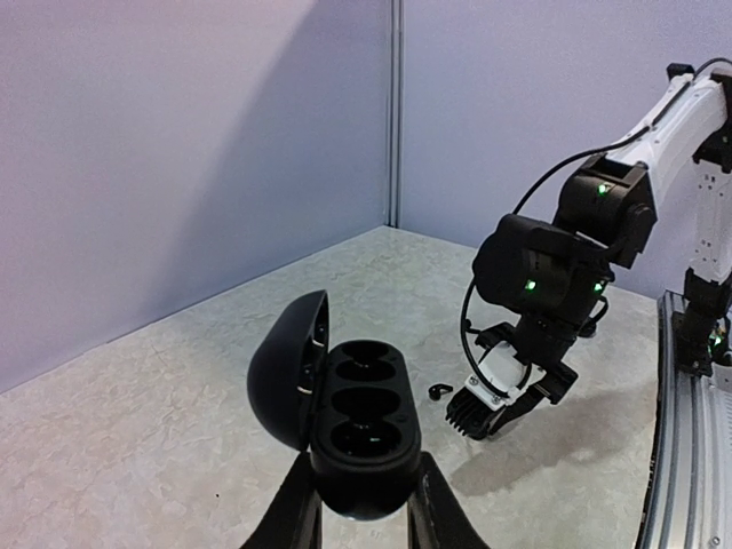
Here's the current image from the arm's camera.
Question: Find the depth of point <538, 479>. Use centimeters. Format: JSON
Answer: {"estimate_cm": 31.9}

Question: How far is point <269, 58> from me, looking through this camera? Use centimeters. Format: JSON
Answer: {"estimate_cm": 64.1}

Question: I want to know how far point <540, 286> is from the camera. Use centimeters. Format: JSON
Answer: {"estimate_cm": 26.7}

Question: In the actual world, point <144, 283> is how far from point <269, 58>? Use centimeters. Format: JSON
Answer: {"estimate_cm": 45.9}

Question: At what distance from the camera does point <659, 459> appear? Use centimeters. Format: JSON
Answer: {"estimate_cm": 31.0}

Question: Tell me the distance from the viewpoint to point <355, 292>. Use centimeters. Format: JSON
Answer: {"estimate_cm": 68.6}

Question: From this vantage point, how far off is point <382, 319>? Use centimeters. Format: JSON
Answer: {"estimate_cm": 60.2}

